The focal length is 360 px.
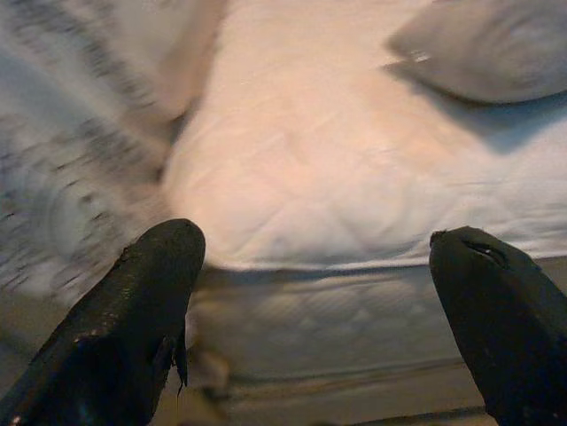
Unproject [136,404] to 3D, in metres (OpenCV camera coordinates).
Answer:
(-0.027, 0.035, 0.067)

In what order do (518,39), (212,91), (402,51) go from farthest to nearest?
1. (212,91)
2. (402,51)
3. (518,39)

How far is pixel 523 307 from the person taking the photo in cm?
6.4

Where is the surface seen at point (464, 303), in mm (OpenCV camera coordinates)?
(41, 20, 82)

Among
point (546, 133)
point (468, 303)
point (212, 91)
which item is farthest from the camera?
point (212, 91)

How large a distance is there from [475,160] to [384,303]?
0.634ft

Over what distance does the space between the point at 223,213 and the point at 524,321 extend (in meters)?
0.355

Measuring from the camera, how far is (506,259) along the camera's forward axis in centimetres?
7.5

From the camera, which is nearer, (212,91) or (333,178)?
(333,178)

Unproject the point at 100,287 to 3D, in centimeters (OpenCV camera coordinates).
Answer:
(-3.5, 1.4, 6.9)

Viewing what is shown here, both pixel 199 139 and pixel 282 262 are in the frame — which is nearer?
pixel 282 262

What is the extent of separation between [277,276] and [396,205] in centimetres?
15.0

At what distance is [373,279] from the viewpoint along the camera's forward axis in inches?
16.02

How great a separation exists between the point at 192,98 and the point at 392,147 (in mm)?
371

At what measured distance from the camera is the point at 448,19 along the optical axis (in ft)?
1.434

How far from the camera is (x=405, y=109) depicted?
496 mm

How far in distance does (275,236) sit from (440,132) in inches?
9.69

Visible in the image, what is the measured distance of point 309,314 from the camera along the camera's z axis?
0.434 meters

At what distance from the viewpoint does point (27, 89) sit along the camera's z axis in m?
0.300

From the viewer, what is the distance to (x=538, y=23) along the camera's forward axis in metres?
0.351

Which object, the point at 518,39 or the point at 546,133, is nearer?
the point at 518,39

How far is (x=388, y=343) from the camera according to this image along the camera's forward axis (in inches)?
19.00

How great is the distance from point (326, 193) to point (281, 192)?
0.051 m
